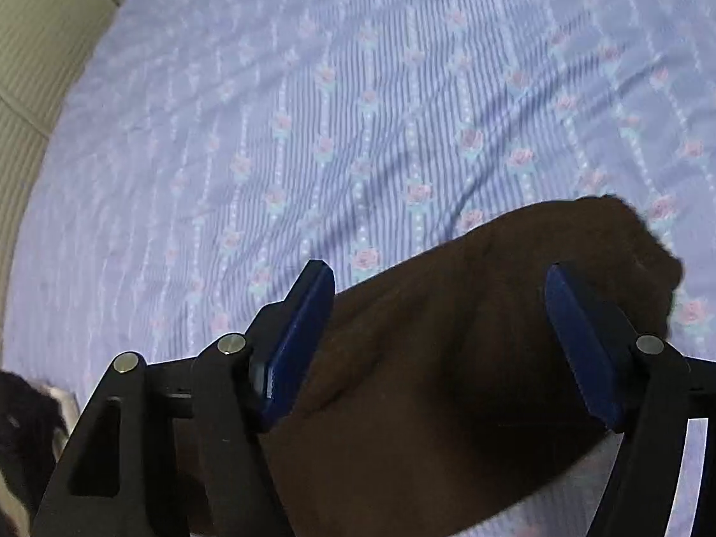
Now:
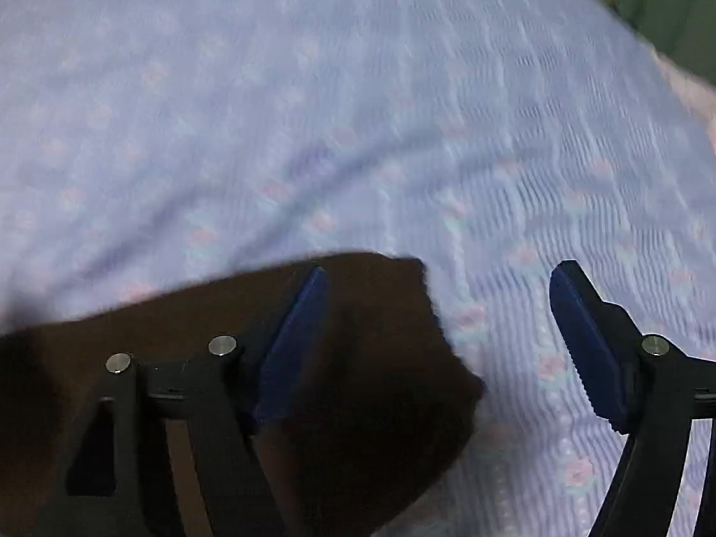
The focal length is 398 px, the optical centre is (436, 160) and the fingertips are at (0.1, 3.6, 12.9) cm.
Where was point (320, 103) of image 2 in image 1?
[486, 57]
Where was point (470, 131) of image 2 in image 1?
[621, 50]
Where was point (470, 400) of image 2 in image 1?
[672, 280]
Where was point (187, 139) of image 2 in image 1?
[375, 119]
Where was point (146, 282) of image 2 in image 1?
[375, 248]
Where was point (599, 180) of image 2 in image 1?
out of view
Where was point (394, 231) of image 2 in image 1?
[584, 149]
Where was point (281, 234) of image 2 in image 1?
[491, 174]
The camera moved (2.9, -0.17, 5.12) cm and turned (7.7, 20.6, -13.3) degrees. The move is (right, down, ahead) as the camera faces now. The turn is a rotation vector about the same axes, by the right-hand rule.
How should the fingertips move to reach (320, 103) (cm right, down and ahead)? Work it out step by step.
Match in image 1: (486, 57)
Lens distortion: too large to triangulate
Estimated depth ~ 33.7 cm
Right of the camera ~ -10.2 cm
Down from the camera ~ -5.0 cm
Offset = (right, down, depth) - fingertips = (-10.2, -5.0, 33.7) - (0.1, 3.6, 12.9) = (-10.3, -8.6, 20.8) cm
Is that point where the fingertips would close? no
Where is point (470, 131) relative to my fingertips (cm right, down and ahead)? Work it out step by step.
Match in image 1: (621, 50)
Lens distortion: too large to triangulate
Estimated depth ~ 35.0 cm
Right of the camera = (x - centre x) * depth / focal length = (470 - 436) * 35.0 / 398 = 3.0 cm
Down from the camera = (y - centre y) * depth / focal length = (131 - 160) * 35.0 / 398 = -2.6 cm
Offset = (right, down, depth) - fingertips = (3.0, -2.6, 35.0) - (0.1, 3.6, 12.9) = (2.9, -6.2, 22.1) cm
Is that point where the fingertips would close? no
